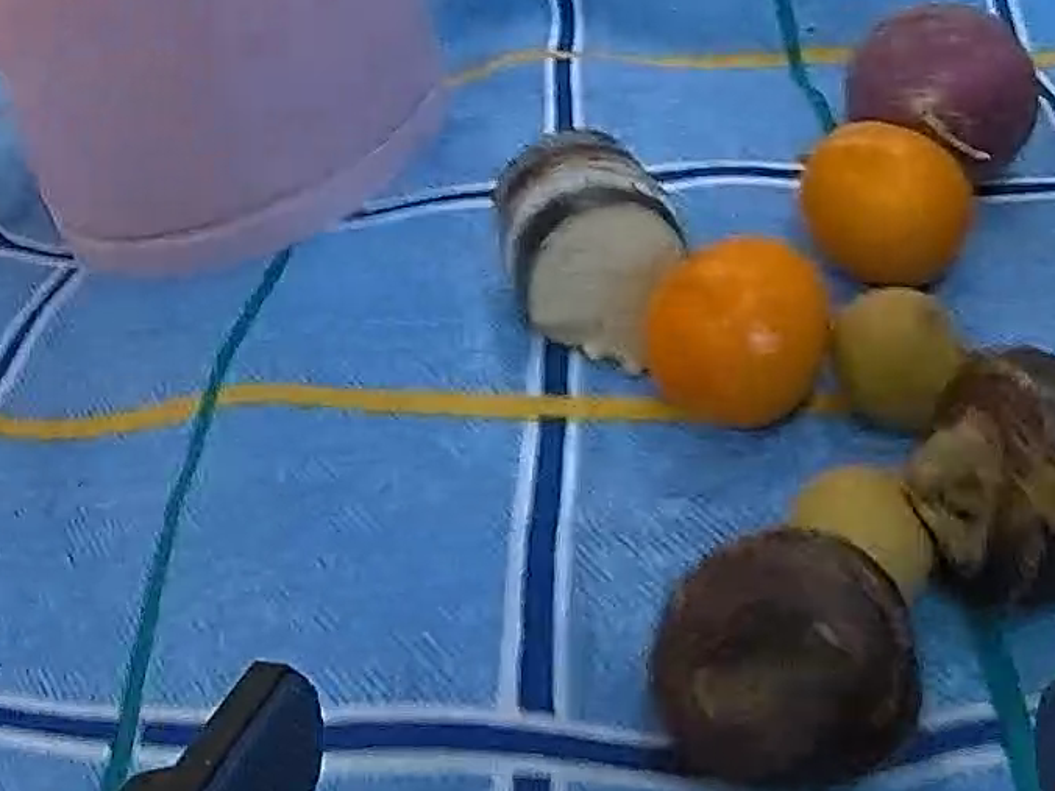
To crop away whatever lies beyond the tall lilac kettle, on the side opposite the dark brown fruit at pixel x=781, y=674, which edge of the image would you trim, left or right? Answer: left
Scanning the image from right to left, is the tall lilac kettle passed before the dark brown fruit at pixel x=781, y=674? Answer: no
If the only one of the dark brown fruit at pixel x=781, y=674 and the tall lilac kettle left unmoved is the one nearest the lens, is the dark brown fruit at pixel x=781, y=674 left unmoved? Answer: yes
